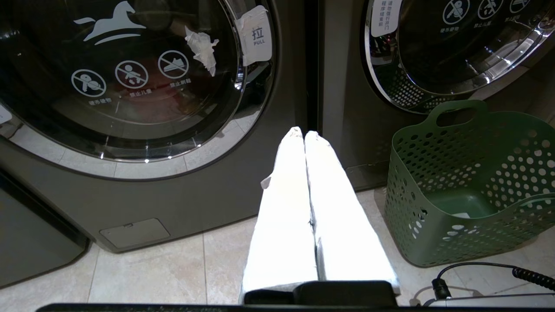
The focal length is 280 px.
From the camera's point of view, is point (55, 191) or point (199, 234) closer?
point (55, 191)

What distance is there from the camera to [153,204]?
0.73 m

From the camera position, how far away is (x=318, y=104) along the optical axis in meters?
0.69

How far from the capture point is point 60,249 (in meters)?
0.81

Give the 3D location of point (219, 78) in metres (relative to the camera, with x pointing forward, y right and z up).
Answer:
(0.554, -0.115, 0.162)

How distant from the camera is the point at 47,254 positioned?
797 millimetres

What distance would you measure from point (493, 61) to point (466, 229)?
408 millimetres

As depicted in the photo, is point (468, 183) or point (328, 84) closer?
point (328, 84)

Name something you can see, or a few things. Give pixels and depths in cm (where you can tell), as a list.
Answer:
- pale tiled floor [151, 269]: 82.4 cm
- basket [468, 186]: 87.8 cm
- black cable [477, 264]

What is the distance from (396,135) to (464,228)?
0.834ft

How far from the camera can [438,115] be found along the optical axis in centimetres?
68.3

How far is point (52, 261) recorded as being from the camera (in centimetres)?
81.6

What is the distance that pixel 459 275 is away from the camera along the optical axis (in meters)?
0.73

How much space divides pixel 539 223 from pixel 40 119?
1.02m

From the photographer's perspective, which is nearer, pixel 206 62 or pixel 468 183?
pixel 206 62

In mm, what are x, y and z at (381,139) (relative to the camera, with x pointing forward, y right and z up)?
(770, 282, 57)

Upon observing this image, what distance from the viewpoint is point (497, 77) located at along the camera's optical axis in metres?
0.68

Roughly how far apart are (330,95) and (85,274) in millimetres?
861
